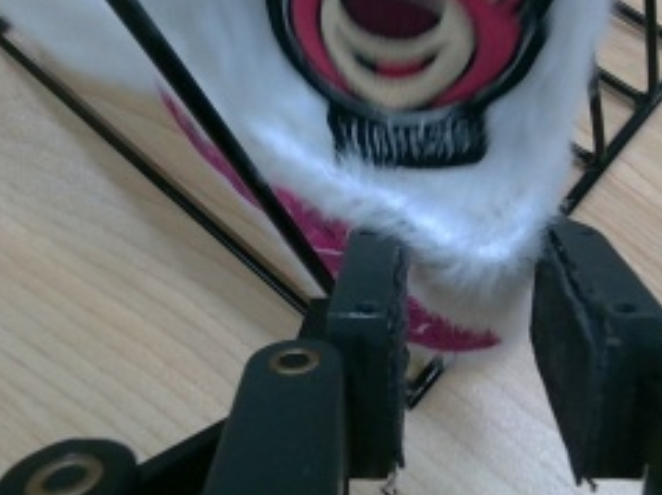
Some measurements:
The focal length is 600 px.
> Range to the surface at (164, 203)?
19.1 centimetres
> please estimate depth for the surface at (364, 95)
10.8 centimetres
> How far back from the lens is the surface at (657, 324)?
6.9 centimetres
